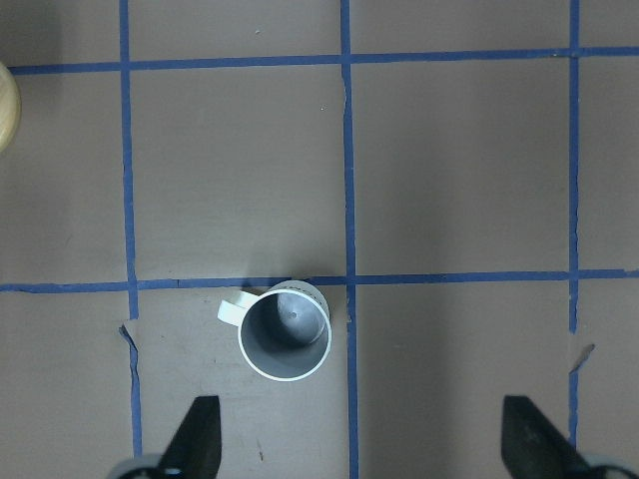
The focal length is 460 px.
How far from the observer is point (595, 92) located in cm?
49.1

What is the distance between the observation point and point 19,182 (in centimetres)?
50.9

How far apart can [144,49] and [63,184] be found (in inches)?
6.76

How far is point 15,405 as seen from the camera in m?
0.518

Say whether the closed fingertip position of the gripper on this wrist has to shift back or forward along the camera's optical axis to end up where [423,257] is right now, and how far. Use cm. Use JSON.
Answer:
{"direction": "forward", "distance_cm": 34.2}

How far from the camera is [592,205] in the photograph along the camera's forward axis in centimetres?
49.6

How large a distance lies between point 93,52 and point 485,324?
0.519 meters

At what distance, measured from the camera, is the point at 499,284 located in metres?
0.501

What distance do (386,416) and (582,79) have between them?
42.0cm

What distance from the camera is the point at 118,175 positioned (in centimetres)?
50.6

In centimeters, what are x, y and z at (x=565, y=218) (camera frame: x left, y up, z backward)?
(-26.1, 2.5, -49.7)

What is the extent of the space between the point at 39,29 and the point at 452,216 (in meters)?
0.494

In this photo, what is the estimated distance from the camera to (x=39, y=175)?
0.508 metres

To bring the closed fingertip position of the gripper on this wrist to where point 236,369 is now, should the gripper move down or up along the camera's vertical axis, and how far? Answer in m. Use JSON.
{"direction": "down", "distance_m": 0.085}

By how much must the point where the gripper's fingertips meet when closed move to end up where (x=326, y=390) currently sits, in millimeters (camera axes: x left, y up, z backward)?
(7, -107, -350)

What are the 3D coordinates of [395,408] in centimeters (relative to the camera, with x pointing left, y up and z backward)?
(-8.1, -18.4, -50.9)

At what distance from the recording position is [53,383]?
0.516 metres

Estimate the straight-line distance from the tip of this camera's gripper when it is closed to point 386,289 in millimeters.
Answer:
349

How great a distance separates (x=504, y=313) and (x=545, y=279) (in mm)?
57

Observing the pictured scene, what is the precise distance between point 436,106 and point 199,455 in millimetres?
452

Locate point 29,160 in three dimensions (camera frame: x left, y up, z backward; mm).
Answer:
(322, 89, -508)

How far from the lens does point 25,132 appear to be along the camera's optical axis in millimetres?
507
